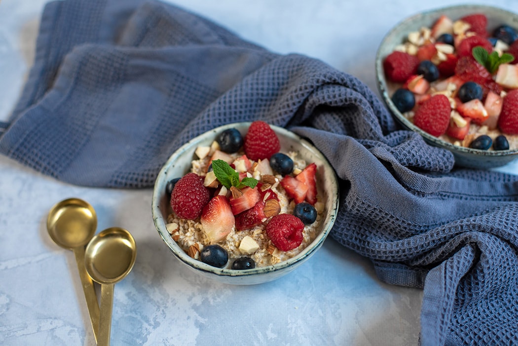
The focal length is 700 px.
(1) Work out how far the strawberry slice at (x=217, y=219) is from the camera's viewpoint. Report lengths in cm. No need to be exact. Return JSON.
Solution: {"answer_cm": 42}
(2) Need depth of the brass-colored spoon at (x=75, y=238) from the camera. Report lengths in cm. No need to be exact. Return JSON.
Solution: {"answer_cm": 47}
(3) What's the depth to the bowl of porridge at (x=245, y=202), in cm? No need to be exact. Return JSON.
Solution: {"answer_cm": 43}
